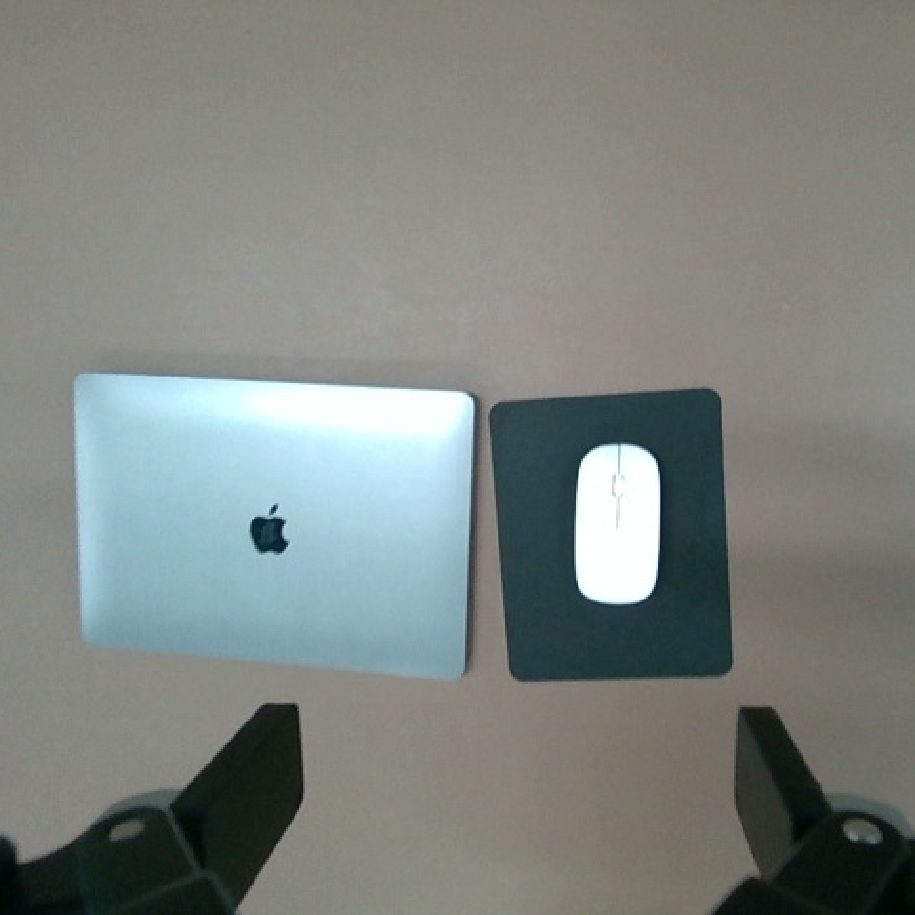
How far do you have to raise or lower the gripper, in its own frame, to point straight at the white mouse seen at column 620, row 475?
25 millimetres up.

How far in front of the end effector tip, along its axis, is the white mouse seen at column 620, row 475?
Roughly 351 millimetres.

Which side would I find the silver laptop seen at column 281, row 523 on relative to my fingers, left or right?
Left.

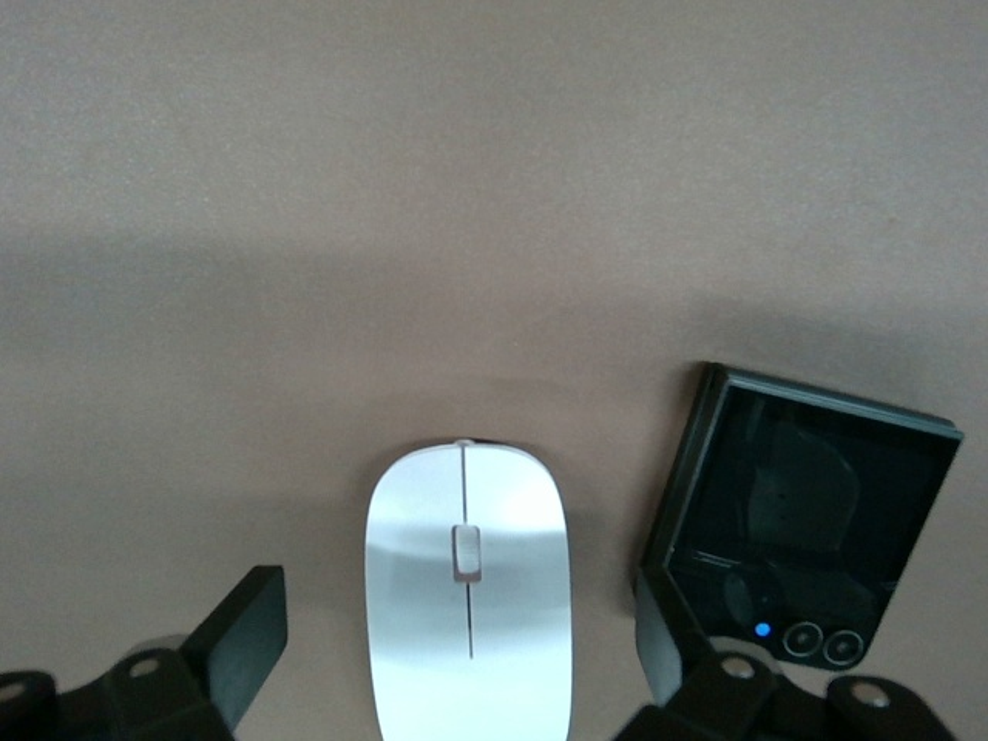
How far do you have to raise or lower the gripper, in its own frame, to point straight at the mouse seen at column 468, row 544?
18 millimetres up.

